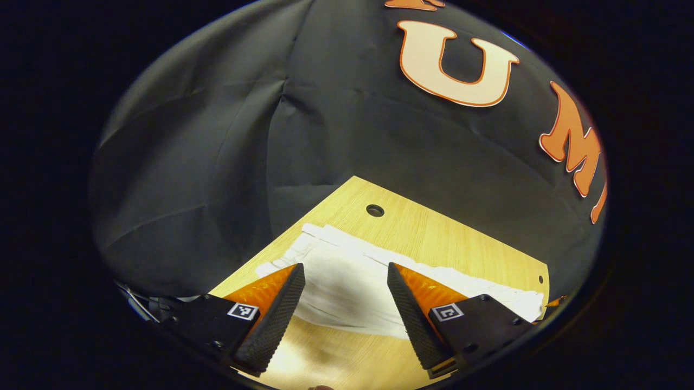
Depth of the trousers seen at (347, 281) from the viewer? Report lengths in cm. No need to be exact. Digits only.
28
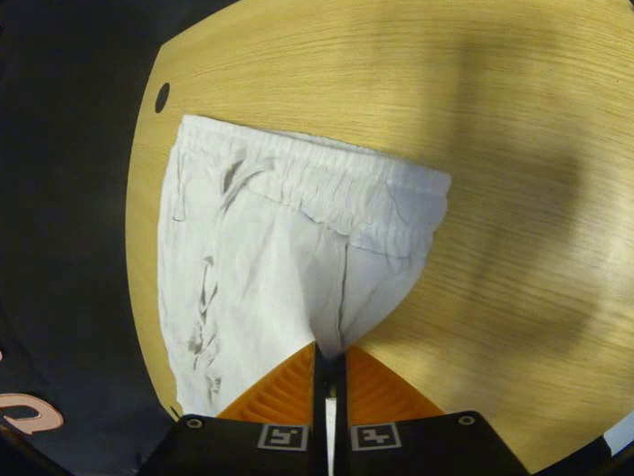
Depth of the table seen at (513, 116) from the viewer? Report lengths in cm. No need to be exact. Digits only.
10
